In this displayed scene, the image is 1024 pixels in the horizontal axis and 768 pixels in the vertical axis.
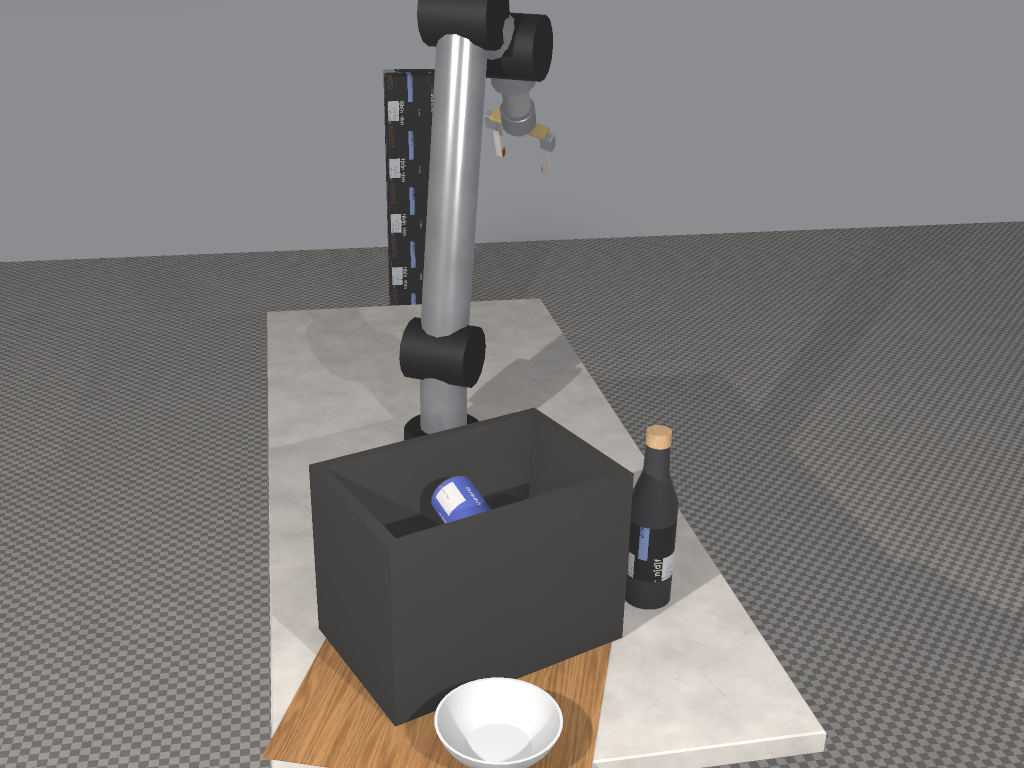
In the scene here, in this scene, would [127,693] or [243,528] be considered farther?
[243,528]

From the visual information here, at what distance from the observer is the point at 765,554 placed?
320.0 centimetres

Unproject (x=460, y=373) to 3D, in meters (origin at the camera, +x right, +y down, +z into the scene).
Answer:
(-0.076, -0.016, 1.676)

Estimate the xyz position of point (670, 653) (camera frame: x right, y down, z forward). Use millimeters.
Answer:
(184, 313, 1318)

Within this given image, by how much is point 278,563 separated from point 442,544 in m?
0.42

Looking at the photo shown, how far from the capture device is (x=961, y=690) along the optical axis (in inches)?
105.18

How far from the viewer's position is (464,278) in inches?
65.81

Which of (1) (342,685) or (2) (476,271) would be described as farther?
(2) (476,271)

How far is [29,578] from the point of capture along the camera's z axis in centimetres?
302.3

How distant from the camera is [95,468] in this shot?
3.59 m

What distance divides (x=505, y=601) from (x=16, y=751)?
169.8 centimetres

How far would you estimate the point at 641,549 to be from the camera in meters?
1.37

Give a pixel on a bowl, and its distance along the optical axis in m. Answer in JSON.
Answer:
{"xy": [498, 723], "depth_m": 1.195}

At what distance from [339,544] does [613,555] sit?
0.31m

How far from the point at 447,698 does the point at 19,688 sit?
6.005 ft

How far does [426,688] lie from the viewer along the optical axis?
119.8 cm

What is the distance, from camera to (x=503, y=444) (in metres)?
1.38

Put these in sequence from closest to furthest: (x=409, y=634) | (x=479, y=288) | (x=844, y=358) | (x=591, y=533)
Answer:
1. (x=409, y=634)
2. (x=591, y=533)
3. (x=844, y=358)
4. (x=479, y=288)
